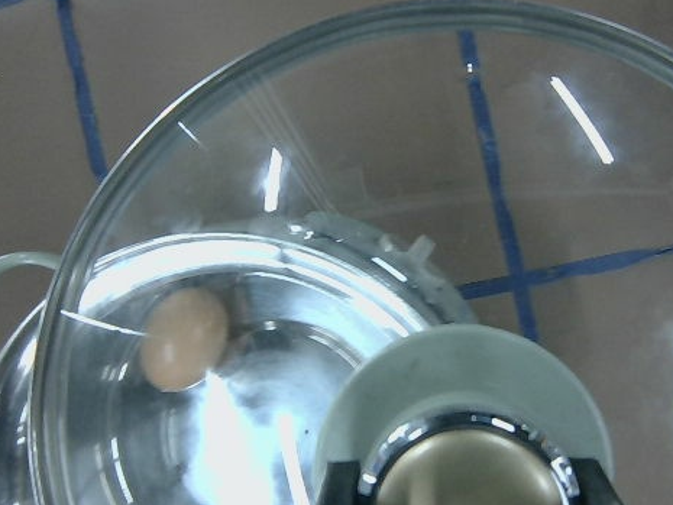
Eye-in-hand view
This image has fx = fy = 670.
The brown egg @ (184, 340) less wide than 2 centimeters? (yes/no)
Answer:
No
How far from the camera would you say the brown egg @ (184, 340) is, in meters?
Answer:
The brown egg @ (184, 340) sits about 0.266 meters away.
